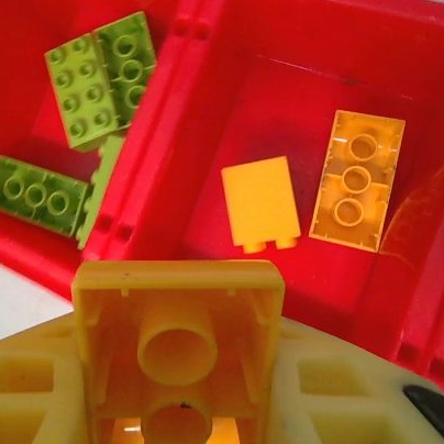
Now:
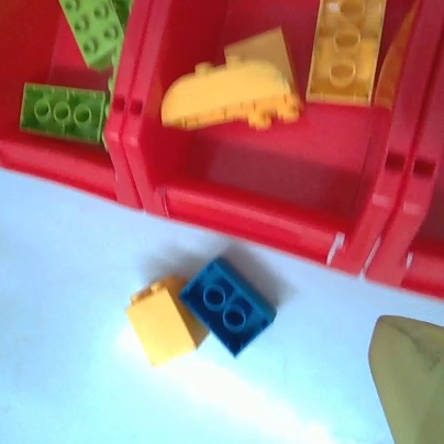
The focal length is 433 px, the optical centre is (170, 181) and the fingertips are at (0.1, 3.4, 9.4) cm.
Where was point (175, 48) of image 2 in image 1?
[173, 167]
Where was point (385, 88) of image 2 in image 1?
[396, 241]
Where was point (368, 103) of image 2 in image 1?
[375, 251]
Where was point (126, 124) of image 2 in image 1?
[110, 248]
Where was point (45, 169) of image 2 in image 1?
[7, 256]
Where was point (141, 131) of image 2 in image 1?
[126, 258]
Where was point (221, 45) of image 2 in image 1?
[219, 159]
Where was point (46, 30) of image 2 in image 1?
[31, 98]
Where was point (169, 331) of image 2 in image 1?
out of view
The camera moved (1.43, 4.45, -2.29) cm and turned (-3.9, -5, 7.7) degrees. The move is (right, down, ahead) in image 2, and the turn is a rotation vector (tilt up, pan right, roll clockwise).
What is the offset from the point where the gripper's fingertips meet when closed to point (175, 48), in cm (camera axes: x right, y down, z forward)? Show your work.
Match in image 1: (173, 167)
Lens distortion: small
Without the rotation = (173, 167) rotated by (3.9, 5, -7.7) degrees = (207, 135)
Disparity in y = 135 − 48 = 87 px
Pixels from centre = 135 − 181 = -46 px
Depth = (focal length × move down − pixels from centre × move ahead) / disparity = (433 × 4.45 − (-46) × (-2.29)) / 87 = (1926.85 − 105.34) / 87 = 1821.51 / 87 = 20.9 cm
Right of the camera = (x − centre x) × depth / focal length = (175 − 170) × 20.9 / 433 = 0.2 cm
Down from the camera = (y − centre y) × depth / focal length = (48 − 181) × 20.9 / 433 = -6.4 cm
From the fingertips = (right, down, depth) − fingertips = (0.2, -6.4, 20.9) − (0.1, 3.4, 9.4) = (0.1, -9.8, 11.5) cm
Is that point where the fingertips would close? no
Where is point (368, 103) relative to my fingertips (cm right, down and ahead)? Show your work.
Match in image 1: (375, 251)
Lens distortion: small
Without the rotation = (375, 251) rotated by (3.9, 5, -7.7) degrees = (428, 192)
Disparity in y = 192 − 103 = 89 px
Pixels from centre = 192 − 181 = 11 px
Depth = (focal length × move down − pixels from centre × move ahead) / disparity = (433 × 4.45 − 11 × (-2.29)) / 89 = (1926.85 − (-25.19)) / 89 = 1952.04 / 89 = 21.9 cm
Right of the camera = (x − centre x) × depth / focal length = (368 − 170) × 21.9 / 433 = 10.0 cm
Down from the camera = (y − centre y) × depth / focal length = (103 − 181) × 21.9 / 433 = -3.9 cm
From the fingertips = (right, down, depth) − fingertips = (10.0, -3.9, 21.9) − (0.1, 3.4, 9.4) = (9.9, -7.3, 12.5) cm
Is that point where the fingertips would close? no
